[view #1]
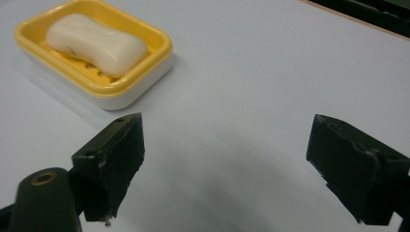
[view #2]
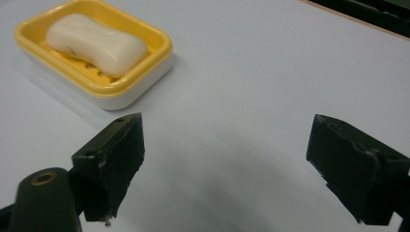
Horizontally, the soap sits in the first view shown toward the left.
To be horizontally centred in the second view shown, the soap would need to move right.
